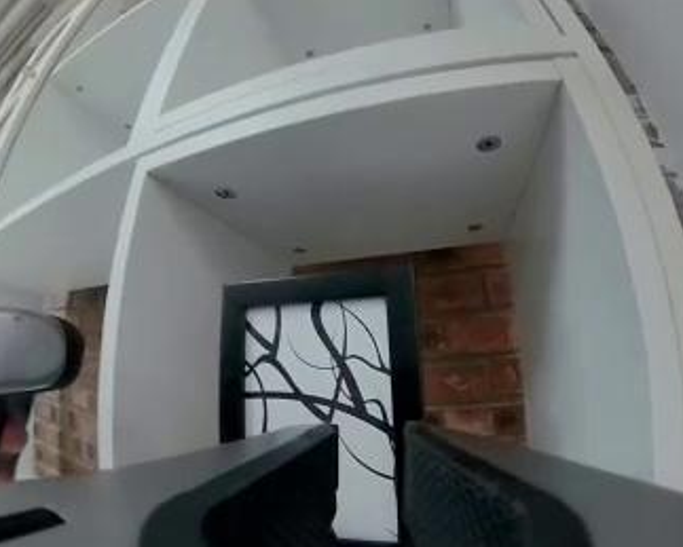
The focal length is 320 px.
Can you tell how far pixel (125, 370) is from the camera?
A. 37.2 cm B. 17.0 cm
B. 17.0 cm
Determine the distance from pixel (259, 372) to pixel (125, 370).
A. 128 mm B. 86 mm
B. 86 mm
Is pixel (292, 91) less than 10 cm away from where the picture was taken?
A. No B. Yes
A. No
